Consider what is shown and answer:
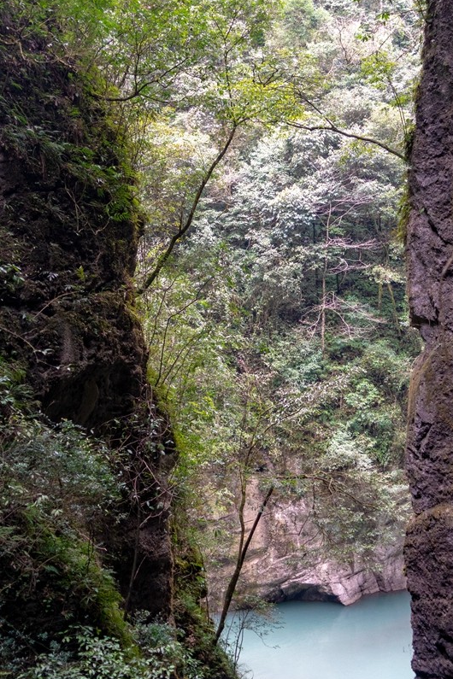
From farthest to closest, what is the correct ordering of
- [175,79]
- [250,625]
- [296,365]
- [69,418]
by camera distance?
[296,365] → [250,625] → [175,79] → [69,418]

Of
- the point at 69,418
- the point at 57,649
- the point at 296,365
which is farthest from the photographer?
the point at 296,365

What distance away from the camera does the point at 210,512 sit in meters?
10.4

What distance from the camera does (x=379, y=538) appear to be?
44.1ft

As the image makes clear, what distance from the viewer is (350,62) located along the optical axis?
17.6 meters

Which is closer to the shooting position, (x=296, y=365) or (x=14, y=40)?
(x=14, y=40)

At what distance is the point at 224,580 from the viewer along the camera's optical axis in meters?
12.5

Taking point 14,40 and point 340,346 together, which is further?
point 340,346

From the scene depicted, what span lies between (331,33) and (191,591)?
1465cm

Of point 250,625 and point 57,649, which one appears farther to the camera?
point 250,625

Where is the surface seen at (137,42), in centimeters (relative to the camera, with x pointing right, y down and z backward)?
(-96, -319, -747)

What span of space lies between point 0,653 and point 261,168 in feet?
43.4

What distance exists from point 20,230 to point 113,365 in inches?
63.5

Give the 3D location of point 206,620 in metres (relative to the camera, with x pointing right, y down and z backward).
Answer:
(-0.25, 3.33, -8.65)

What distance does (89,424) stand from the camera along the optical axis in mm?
6958

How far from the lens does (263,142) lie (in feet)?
53.4

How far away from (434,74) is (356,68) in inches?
453

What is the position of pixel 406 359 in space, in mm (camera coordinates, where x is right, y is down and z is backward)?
(3948, 400, -15846)

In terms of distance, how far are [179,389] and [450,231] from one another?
413cm

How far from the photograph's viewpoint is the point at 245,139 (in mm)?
17030

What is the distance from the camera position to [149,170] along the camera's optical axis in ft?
32.6

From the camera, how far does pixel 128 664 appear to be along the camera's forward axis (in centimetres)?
525

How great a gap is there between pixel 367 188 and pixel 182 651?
11.8 metres
